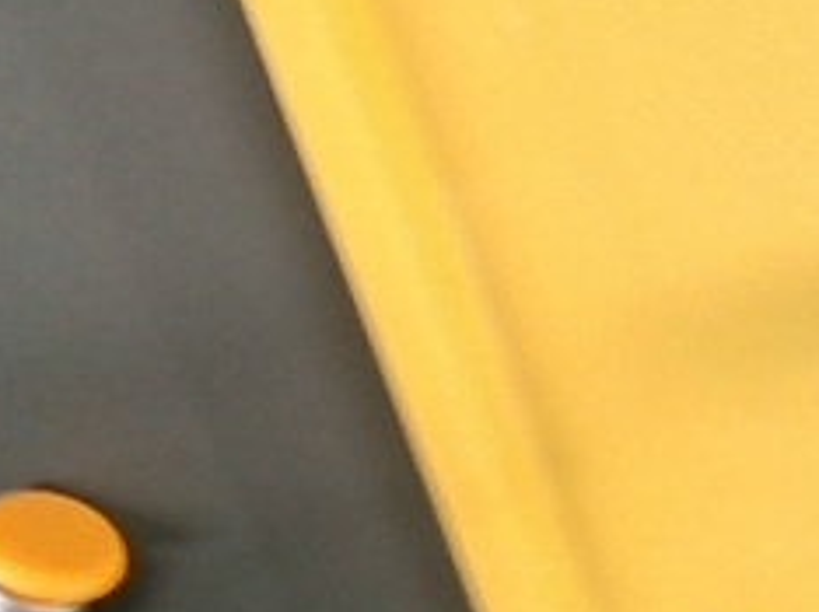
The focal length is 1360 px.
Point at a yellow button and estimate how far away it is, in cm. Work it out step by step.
Location: (40, 540)
Edge pixels: (19, 599), (69, 499)
Size in pixels = √((69 − 19)² + (599 − 499)²) = 112 px
True size ≈ 2.8 cm
Distance = focal length × true size / size in pixels = 1360 × 2.8 / 112 = 34.0 cm
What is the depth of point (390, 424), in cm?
34.5
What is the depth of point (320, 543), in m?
0.353
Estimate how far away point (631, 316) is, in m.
0.336
